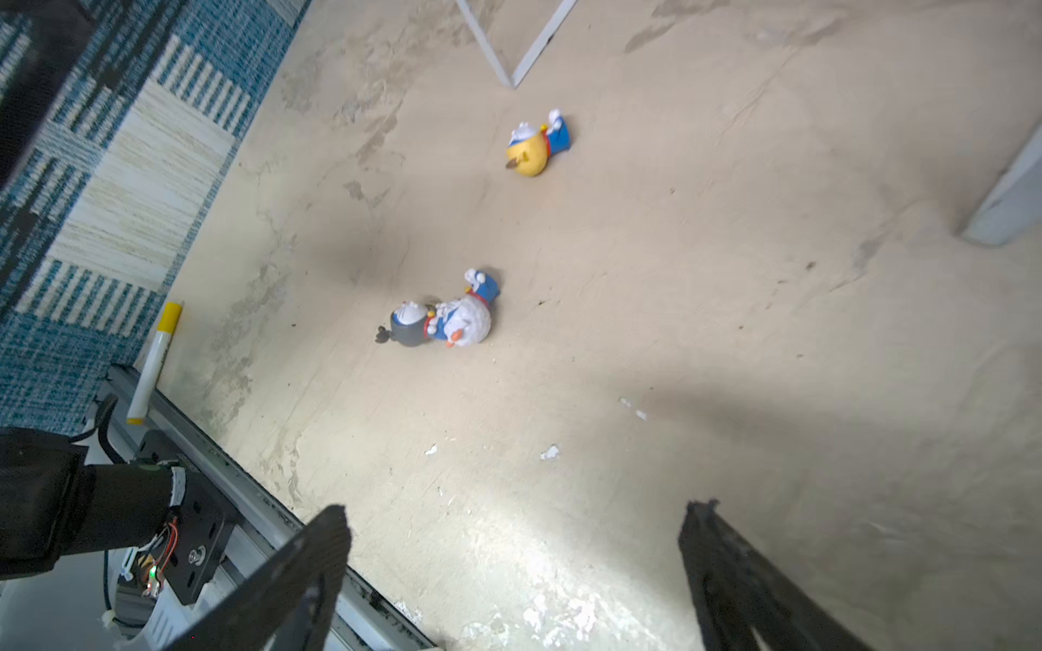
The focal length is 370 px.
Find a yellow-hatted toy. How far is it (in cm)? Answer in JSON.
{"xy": [533, 143], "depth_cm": 23.7}
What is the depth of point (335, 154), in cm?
40.0
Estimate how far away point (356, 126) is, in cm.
39.7
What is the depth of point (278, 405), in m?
0.318
